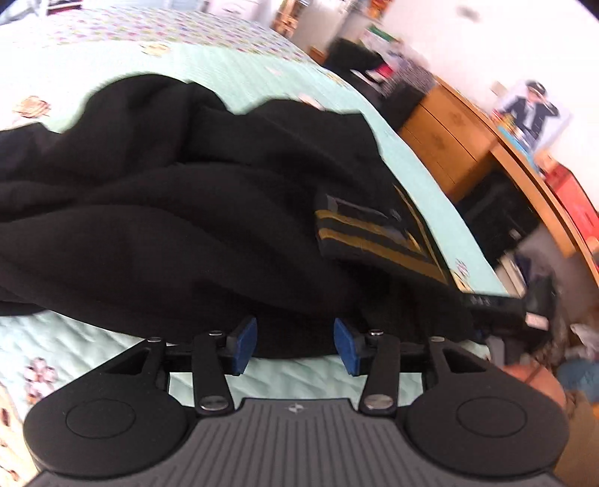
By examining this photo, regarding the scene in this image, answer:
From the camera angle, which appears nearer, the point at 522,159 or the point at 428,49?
the point at 522,159

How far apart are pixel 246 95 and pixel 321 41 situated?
2179 millimetres

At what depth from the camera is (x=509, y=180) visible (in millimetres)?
990

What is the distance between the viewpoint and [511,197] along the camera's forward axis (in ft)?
3.168

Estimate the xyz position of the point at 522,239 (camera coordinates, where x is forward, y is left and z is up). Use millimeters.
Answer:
(1065, -1156, 79)

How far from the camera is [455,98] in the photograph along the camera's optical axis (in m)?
0.947

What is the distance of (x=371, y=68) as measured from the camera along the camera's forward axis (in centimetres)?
147.6

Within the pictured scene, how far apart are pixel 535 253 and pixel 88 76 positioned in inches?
77.33

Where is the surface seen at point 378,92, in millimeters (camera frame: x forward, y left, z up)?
(1331, -469, 917)

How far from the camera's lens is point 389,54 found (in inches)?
56.98

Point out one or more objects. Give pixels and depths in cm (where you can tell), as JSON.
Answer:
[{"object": "black jacket", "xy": [195, 210]}, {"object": "quilt", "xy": [232, 71], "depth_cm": 52.8}]

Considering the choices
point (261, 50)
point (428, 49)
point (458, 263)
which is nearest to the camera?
point (458, 263)

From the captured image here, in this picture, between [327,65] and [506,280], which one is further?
[327,65]

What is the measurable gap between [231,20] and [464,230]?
1.340 metres

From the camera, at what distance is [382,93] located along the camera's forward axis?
1271mm

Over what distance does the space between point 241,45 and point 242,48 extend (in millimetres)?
47

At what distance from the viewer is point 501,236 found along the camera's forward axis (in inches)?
41.95

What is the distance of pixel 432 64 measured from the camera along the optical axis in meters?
1.405
